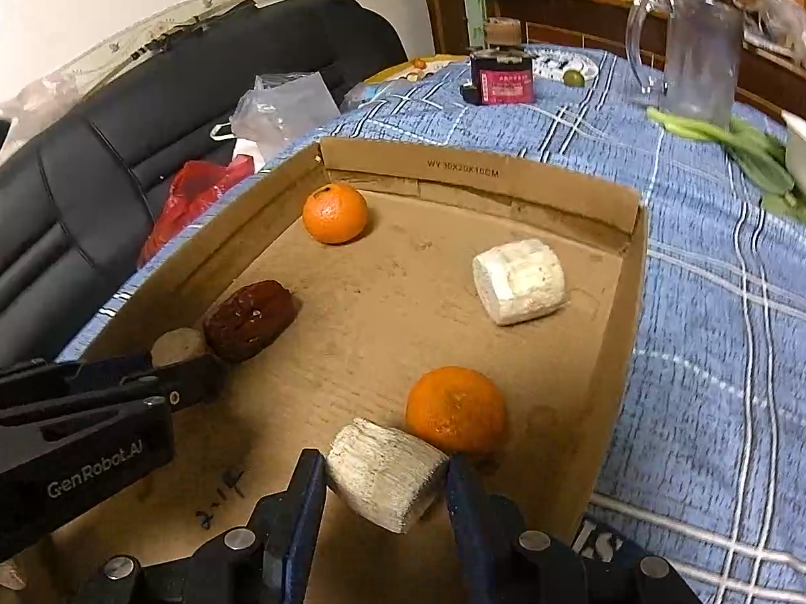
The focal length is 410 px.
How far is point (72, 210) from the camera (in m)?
0.692
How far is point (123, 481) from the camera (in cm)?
8.5
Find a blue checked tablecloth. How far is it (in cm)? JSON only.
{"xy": [723, 308], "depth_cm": 15.6}
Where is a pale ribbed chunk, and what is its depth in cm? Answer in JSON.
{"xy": [388, 475], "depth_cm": 10.8}
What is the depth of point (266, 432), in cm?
15.9
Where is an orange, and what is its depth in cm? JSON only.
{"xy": [455, 409], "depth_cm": 12.6}
